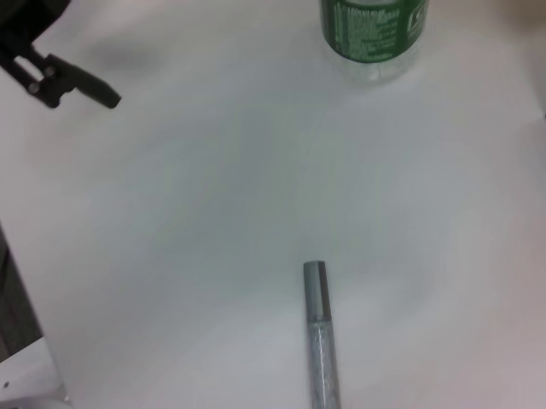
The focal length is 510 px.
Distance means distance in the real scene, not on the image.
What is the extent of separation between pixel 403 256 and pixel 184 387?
0.14m

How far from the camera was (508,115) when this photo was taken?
0.30 m

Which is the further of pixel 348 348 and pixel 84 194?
pixel 84 194

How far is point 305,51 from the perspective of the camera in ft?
1.09

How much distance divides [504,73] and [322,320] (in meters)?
0.18

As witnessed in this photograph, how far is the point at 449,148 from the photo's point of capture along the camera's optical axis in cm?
30.0

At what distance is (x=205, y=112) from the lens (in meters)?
0.33

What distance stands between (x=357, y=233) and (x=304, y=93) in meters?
0.10

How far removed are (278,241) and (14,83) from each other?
0.714ft

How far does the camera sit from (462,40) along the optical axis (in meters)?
0.32

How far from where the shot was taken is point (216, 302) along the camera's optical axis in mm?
297

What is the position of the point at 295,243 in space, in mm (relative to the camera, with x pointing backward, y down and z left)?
(-299, 22, -10)

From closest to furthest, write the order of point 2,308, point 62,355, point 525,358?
point 525,358 < point 62,355 < point 2,308

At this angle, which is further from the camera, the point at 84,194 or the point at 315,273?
the point at 84,194

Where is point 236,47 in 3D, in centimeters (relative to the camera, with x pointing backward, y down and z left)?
(-34.0, -10.4, 2.8)

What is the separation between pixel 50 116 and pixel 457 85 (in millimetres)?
261

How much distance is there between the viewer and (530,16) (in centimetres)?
31.4

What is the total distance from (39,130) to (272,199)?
6.51 inches

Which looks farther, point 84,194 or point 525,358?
point 84,194

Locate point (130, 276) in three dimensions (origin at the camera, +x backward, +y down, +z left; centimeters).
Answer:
(-30.9, 4.2, 8.8)

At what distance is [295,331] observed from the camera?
28.6 cm

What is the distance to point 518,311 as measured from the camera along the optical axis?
27.2cm

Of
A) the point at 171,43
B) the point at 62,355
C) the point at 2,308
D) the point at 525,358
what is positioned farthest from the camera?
the point at 2,308
